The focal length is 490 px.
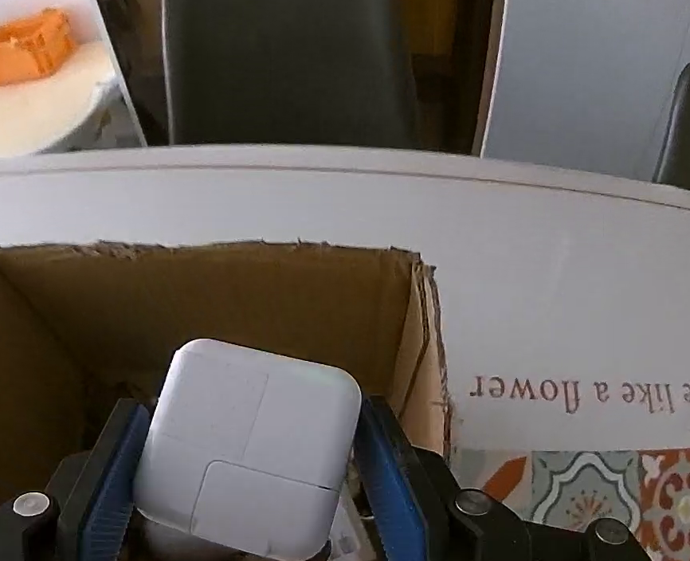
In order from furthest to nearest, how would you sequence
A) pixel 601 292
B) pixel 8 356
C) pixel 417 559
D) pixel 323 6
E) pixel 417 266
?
pixel 323 6 → pixel 601 292 → pixel 8 356 → pixel 417 266 → pixel 417 559

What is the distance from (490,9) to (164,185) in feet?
2.563

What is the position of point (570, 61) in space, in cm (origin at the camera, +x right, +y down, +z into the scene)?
(44.2, -40.2, 79.5)

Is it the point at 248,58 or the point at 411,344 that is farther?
the point at 248,58

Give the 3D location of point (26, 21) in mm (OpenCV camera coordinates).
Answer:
(-938, -823, 1124)

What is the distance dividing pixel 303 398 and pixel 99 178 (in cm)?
47.5

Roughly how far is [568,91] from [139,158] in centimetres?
79.0

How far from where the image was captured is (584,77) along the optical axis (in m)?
0.813

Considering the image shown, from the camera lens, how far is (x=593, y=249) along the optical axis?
416 millimetres

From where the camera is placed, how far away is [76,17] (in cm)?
118.8

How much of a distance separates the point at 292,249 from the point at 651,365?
0.320 meters

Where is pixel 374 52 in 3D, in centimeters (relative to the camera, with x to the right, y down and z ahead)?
(5.6, -34.5, 69.6)

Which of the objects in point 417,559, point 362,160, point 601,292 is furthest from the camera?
point 362,160

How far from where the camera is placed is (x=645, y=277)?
0.398 m

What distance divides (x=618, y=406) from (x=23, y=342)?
416 millimetres

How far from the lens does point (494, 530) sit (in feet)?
0.228

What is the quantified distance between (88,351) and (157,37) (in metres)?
0.961

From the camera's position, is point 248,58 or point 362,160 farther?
point 248,58

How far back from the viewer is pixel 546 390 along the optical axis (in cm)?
33.7

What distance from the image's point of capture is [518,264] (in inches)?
15.98

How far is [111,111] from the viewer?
1.116 meters

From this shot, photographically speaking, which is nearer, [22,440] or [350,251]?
[350,251]

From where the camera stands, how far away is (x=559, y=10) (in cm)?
72.0
